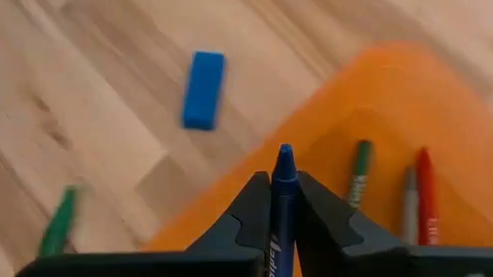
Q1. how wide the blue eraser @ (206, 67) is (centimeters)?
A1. 2.2

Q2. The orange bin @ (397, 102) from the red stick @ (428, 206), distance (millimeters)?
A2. 60

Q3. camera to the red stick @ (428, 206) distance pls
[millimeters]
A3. 166

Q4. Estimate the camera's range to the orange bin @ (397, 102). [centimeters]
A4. 18.4

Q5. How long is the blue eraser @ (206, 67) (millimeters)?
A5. 49

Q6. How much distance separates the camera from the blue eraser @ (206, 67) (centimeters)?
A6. 20.4

